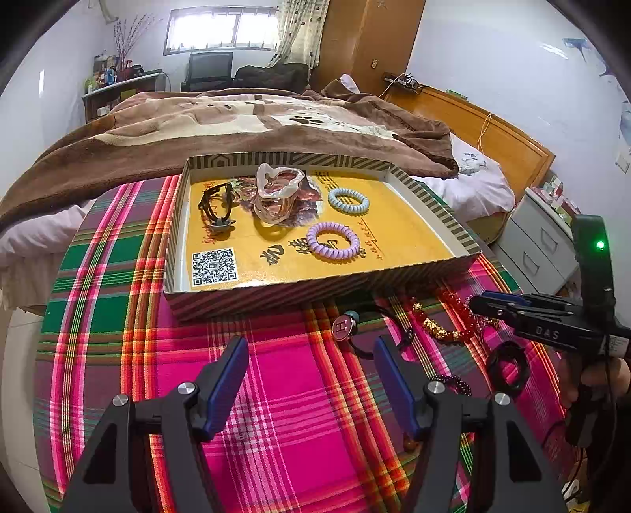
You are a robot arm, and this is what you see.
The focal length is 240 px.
**What is the distance between the camera and the surface at (173, 295)? Use cm.**
Approx. 13.3 cm.

**Checking: how far is the surface at (376, 88) from the surface at (493, 212)? Use cm.**
Approx. 154.2 cm.

**I'd like the distance from the camera to the surface at (410, 95). Use cm.**
Approx. 142.7 cm.

**camera to the surface at (426, 291) distance pls
Use cm.**
Approx. 22.9 cm.

**Calculate the distance from the surface at (432, 128) to the surface at (410, 95). Use cm.**
Approx. 80.1 cm.

**What's the distance between the surface at (426, 291) and the surface at (173, 295)? Use cm.**
Approx. 22.4 cm.

**Which of the two, the surface at (493, 212) or the surface at (432, 128), is further from the camera?**
The surface at (432, 128).

**Report the depth value at the surface at (346, 293). Use cm.**
Approx. 20.0 cm.

